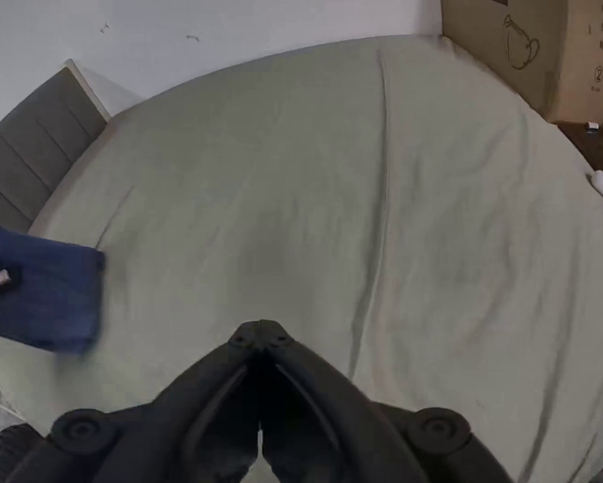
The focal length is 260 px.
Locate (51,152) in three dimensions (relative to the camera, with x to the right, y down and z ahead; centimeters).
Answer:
(-93.4, -32.4, 61.1)

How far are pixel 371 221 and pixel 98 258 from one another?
1.443ft

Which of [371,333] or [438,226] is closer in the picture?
[371,333]

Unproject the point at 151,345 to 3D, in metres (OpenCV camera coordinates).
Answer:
(-0.177, 0.133, 0.265)

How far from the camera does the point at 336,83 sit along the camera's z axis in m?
0.525

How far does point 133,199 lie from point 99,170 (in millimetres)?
319

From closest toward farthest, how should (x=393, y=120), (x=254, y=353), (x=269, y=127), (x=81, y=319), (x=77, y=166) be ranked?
(x=254, y=353) < (x=81, y=319) < (x=393, y=120) < (x=269, y=127) < (x=77, y=166)

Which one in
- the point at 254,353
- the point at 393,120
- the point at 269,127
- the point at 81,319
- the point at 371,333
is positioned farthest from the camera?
the point at 269,127

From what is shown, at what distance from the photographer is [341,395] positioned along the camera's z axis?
6.7 centimetres

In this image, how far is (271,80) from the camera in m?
0.612

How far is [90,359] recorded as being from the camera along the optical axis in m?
0.259

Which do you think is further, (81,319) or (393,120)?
(393,120)

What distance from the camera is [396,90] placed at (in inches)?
18.17

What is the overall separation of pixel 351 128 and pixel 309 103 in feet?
0.468

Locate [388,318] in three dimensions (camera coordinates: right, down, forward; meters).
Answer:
(0.088, 0.076, 0.245)

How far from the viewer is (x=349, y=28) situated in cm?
69.6

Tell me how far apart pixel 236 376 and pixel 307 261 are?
0.222 m

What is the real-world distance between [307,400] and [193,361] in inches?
9.16

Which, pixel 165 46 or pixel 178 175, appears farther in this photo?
pixel 165 46

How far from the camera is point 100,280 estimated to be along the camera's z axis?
0.337m

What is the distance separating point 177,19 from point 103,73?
45.3 centimetres

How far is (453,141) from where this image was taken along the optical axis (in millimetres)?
354

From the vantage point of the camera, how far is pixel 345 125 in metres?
0.421
